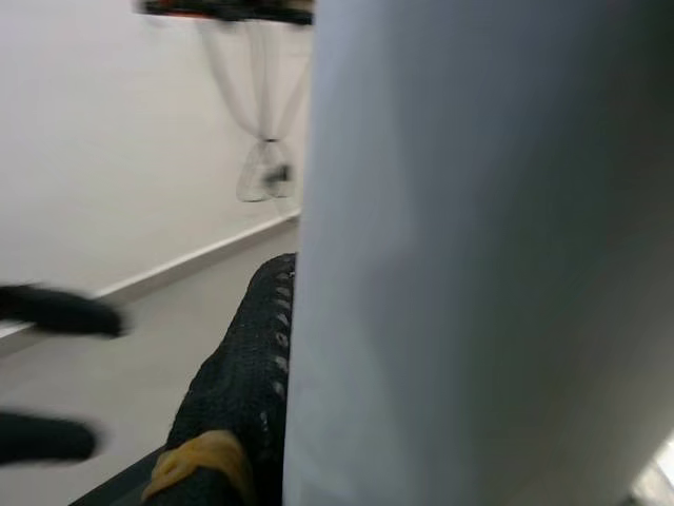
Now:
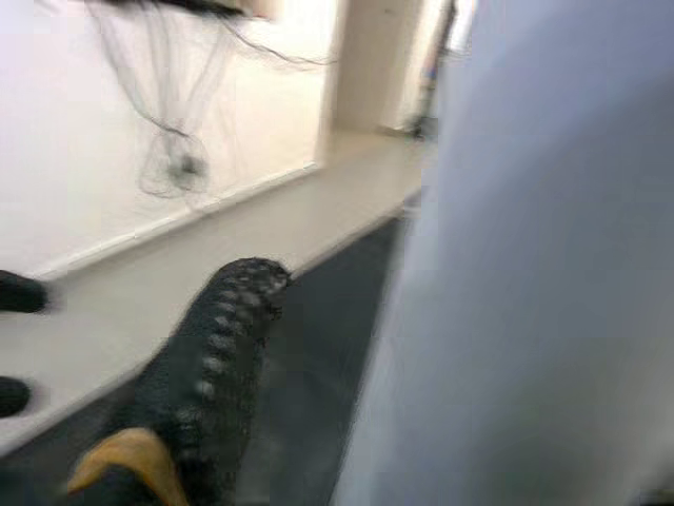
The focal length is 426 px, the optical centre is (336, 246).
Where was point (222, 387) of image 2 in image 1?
on the gripper
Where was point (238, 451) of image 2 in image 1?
on the gripper
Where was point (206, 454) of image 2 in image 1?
on the gripper
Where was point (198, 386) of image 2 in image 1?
on the gripper
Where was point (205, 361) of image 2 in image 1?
on the gripper
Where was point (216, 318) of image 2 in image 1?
on the gripper
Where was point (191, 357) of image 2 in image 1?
on the gripper
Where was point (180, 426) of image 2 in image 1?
on the gripper
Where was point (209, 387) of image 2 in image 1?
on the gripper
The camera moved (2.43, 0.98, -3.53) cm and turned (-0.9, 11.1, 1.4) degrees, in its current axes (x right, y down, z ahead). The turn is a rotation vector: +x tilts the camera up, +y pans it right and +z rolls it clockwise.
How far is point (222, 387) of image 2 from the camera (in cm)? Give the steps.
Same point in image 1: it moves with the camera, so can't triangulate
Estimated depth ≈ 6.6 cm
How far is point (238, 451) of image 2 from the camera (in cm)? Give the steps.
Same point in image 1: it moves with the camera, so can't triangulate
Estimated depth ≈ 6.8 cm
